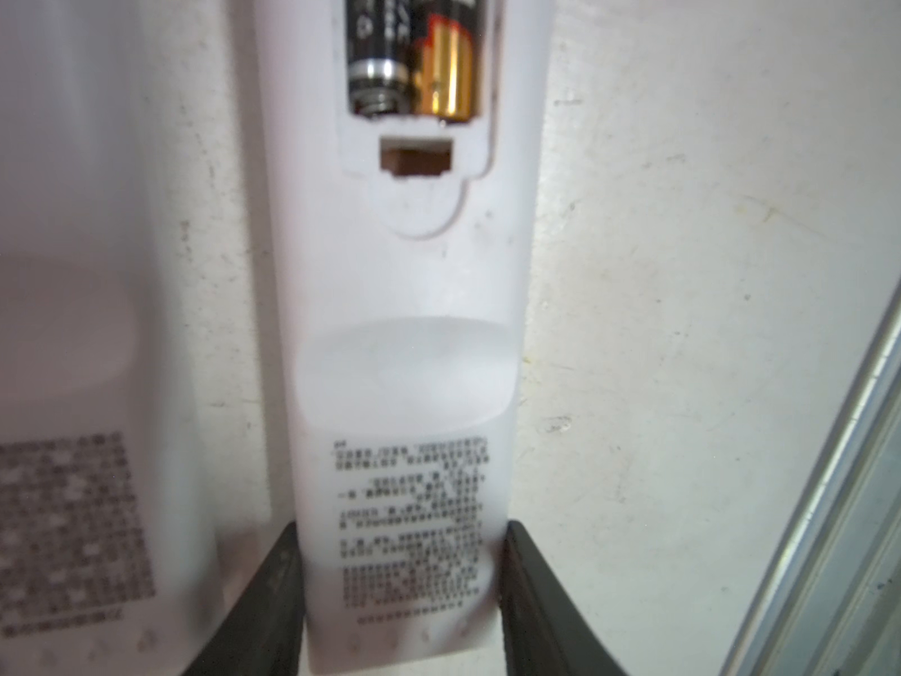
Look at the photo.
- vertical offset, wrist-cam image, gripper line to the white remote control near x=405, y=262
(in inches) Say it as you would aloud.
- Up by three inches
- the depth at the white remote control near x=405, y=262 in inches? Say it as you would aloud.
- Three inches
